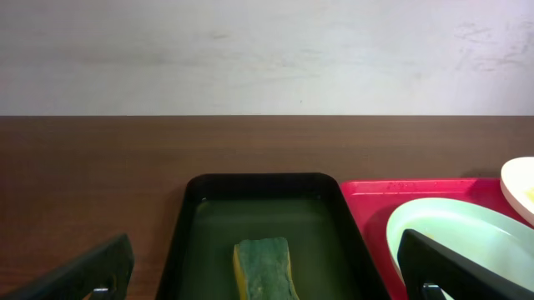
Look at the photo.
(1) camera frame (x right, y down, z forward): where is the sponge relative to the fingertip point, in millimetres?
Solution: -4, 72, 158
